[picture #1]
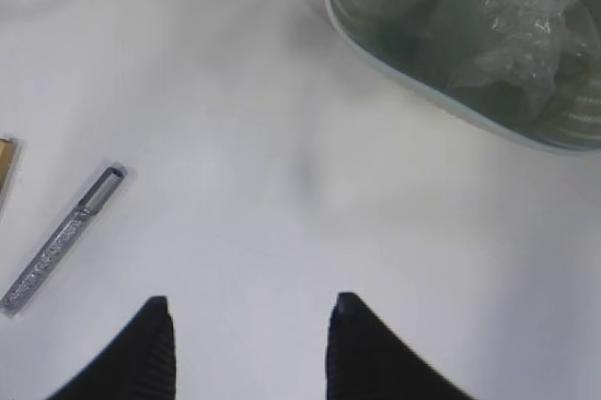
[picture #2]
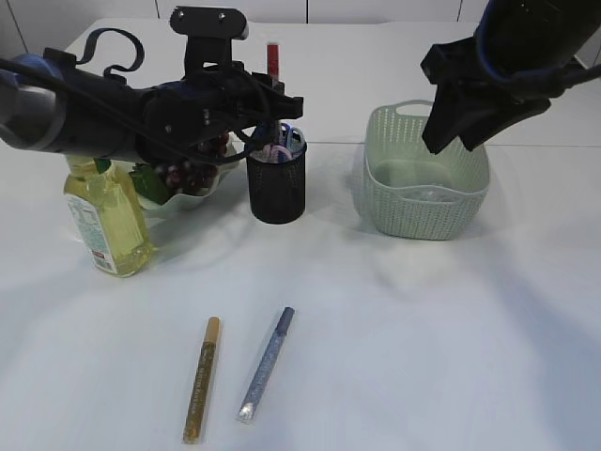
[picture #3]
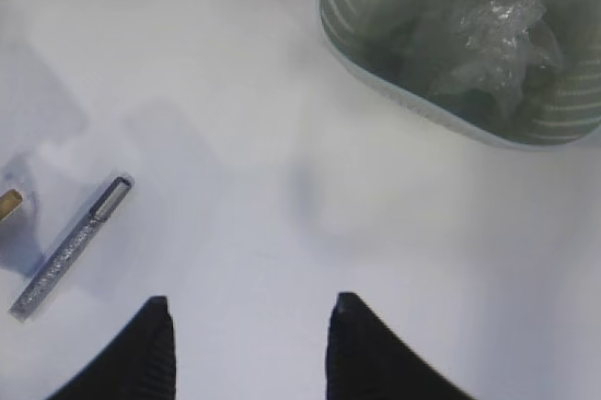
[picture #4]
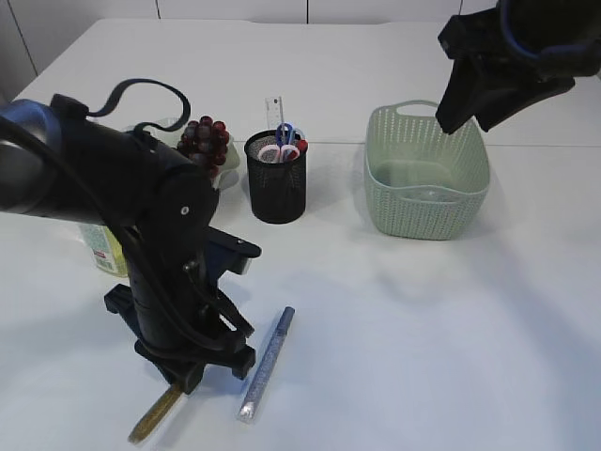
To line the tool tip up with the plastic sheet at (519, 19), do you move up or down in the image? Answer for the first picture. Up
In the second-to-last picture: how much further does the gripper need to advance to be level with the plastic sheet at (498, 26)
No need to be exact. 20 cm
